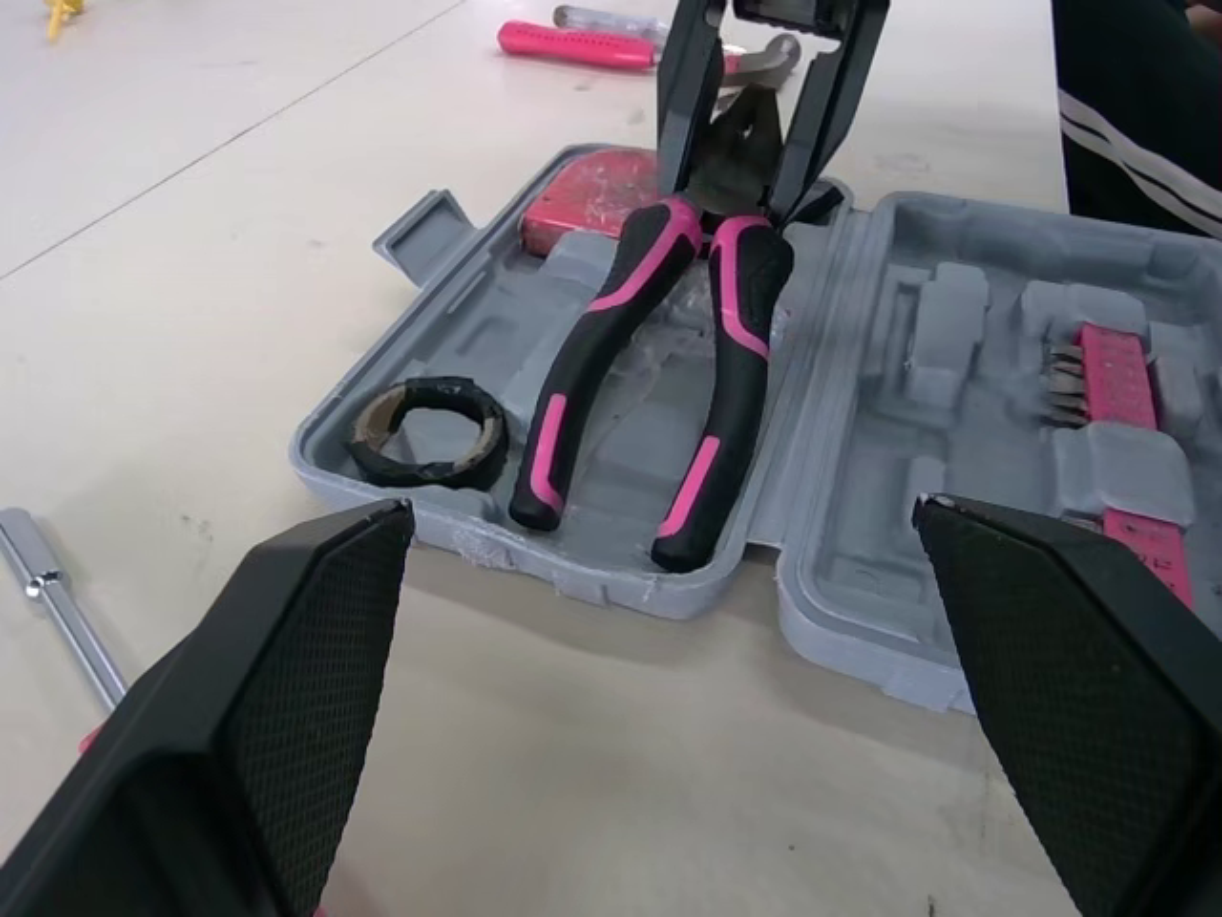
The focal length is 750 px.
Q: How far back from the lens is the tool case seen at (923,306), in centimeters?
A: Approximately 23.3 centimeters.
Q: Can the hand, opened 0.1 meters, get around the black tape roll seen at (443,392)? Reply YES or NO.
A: YES
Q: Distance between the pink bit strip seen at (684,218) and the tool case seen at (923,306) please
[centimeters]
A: It comes to 8.3 centimeters.
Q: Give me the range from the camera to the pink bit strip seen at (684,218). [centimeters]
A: 21.2 centimeters or so.
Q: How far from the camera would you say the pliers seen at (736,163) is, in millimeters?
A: About 220 millimeters.
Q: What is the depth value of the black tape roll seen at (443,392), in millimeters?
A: Looks like 211 millimeters.
